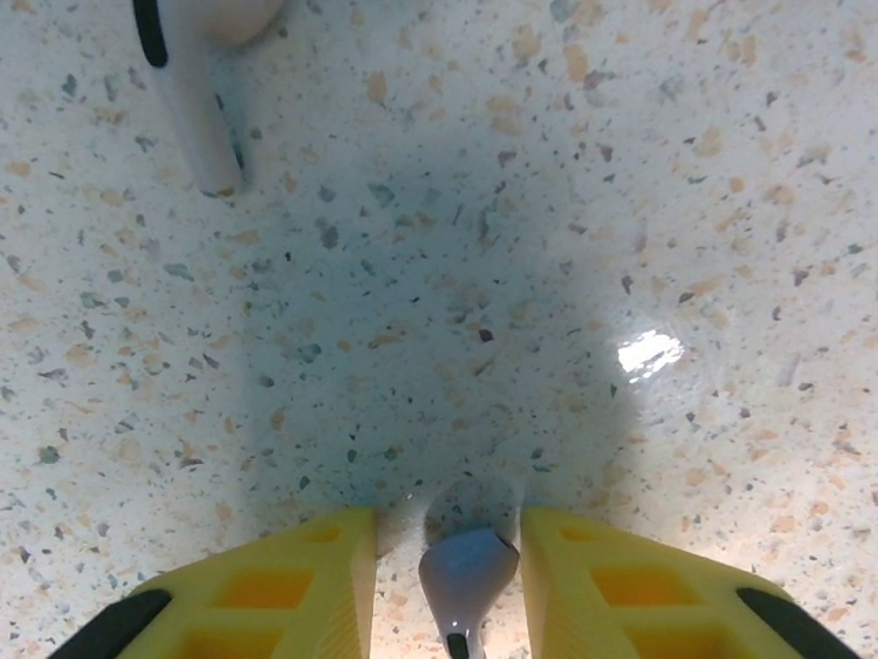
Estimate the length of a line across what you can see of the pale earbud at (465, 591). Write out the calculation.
True span ≈ 1.2 cm
Opposite edges: (420, 574), (492, 601)
Span in the image = √((492 - 420)² + (601 - 574)²) = 77 px
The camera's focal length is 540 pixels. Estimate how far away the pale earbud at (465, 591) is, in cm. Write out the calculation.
Distance from the camera = focal length · true span / span in the image = 540 · 1.2 / 77 = 8.4 cm
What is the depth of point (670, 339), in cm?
8.0
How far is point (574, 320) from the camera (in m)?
0.08
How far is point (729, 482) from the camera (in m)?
0.09
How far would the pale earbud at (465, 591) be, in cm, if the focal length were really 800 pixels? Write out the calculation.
Distance from the camera = focal length · true span / span in the image = 800 · 1.2 / 77 = 12.5 cm
